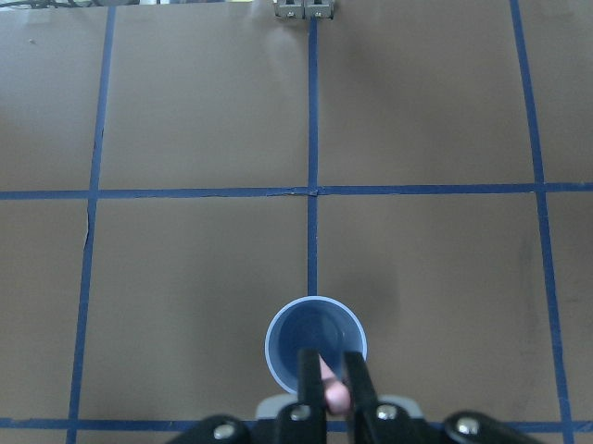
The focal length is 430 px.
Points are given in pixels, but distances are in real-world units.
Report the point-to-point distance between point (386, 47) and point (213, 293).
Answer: approximately 13.4 inches
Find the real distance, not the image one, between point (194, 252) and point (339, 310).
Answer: approximately 7.3 inches
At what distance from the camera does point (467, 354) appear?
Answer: approximately 16.7 inches
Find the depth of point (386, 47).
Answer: approximately 19.5 inches
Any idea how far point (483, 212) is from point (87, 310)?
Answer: approximately 16.9 inches
